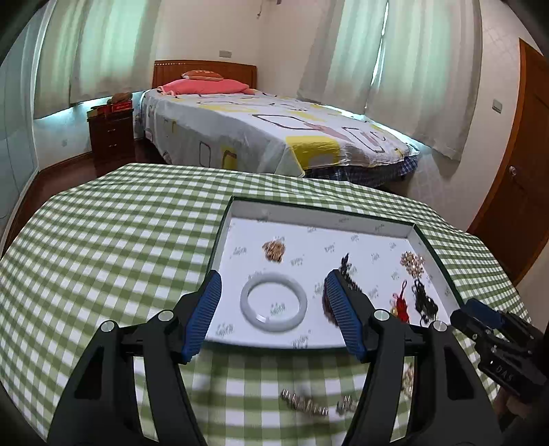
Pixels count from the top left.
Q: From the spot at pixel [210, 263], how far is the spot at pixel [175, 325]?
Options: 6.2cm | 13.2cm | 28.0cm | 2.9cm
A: 13.2cm
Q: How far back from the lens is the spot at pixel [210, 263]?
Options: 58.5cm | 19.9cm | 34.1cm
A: 19.9cm
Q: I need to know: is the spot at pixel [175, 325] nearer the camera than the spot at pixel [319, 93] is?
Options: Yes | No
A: Yes
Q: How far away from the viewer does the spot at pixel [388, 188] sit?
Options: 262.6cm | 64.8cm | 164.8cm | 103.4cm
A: 164.8cm
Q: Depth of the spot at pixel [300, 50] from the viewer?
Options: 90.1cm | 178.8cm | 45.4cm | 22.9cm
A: 178.8cm
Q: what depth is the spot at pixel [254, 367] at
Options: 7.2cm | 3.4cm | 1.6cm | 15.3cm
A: 15.3cm
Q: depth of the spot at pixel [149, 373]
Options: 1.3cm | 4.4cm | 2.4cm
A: 4.4cm
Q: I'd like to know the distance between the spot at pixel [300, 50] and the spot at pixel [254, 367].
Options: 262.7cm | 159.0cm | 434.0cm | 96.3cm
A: 262.7cm
